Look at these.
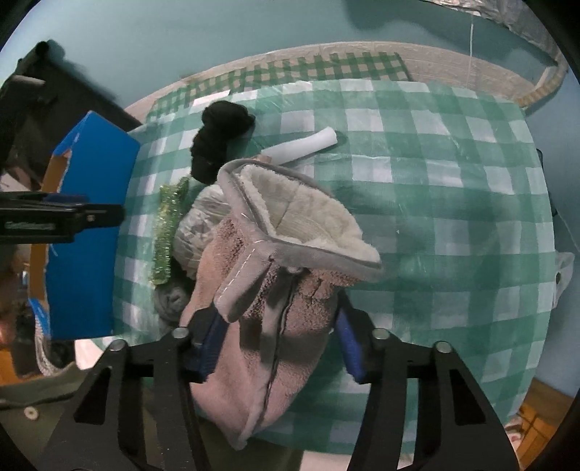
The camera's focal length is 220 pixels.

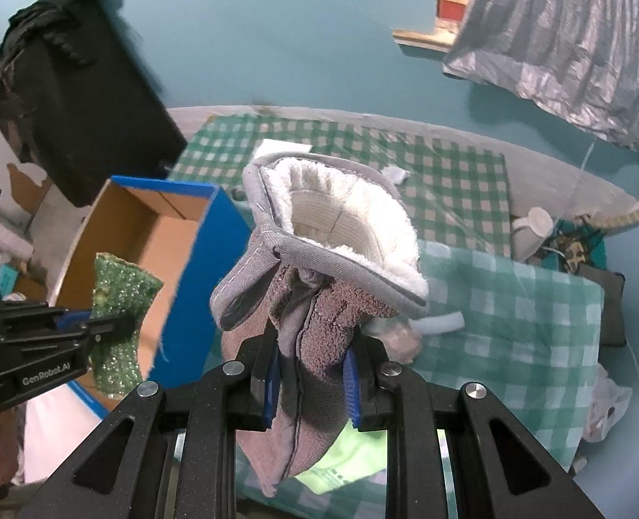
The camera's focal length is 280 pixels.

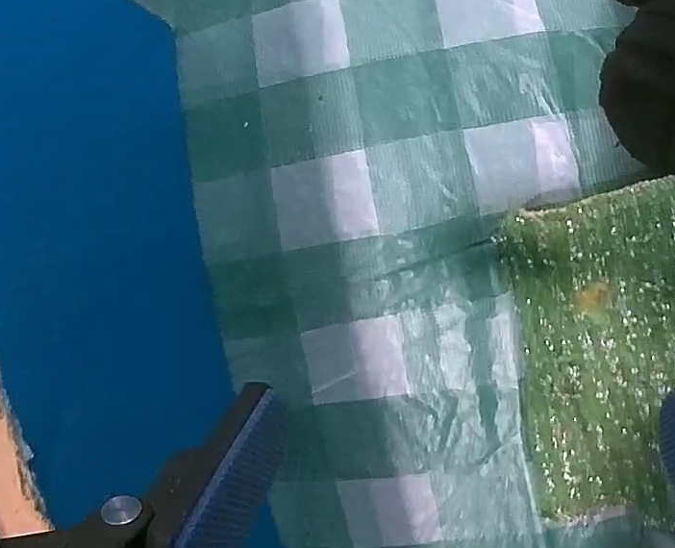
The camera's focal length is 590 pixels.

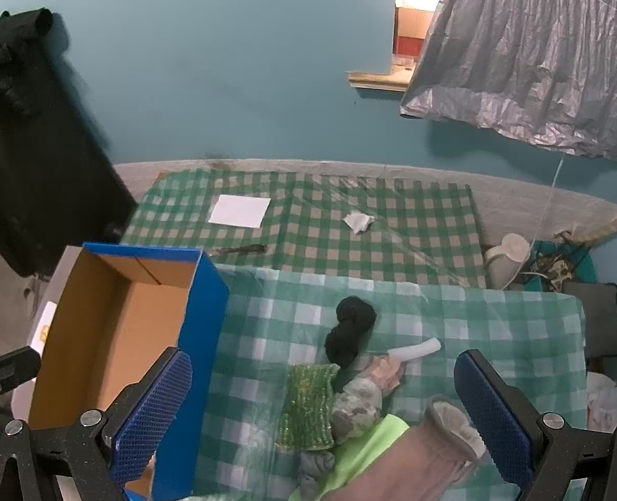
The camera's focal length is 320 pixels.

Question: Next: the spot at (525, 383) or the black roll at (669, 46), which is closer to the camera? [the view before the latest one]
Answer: The black roll at (669, 46)

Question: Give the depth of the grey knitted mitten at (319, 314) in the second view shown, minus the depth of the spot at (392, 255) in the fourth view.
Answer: -764 millimetres

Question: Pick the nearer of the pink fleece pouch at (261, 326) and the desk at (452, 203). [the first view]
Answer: The pink fleece pouch

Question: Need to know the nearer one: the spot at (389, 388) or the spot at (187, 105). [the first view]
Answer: The spot at (389, 388)

